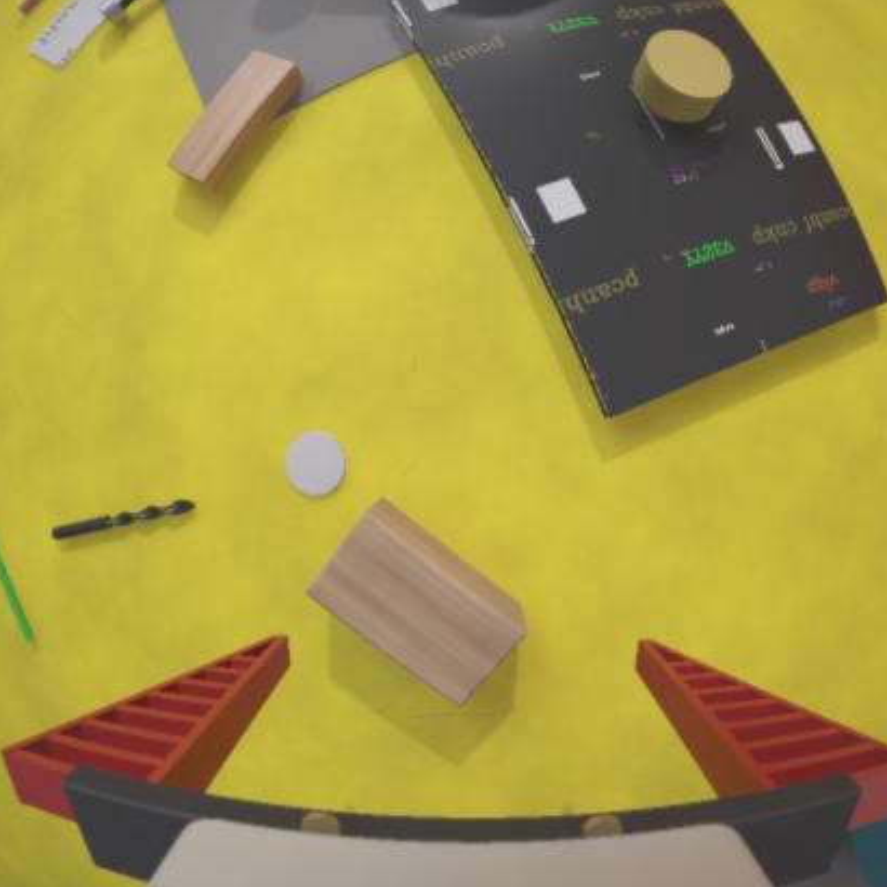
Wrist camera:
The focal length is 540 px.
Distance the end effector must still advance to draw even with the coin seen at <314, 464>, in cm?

~7.4 centimetres

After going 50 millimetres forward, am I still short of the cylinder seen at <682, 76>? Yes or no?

no

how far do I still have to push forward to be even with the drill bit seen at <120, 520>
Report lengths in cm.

~7.4 centimetres

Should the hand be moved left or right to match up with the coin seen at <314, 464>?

left

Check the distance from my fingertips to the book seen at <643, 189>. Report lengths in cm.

~17.5 centimetres

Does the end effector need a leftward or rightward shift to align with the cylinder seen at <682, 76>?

right

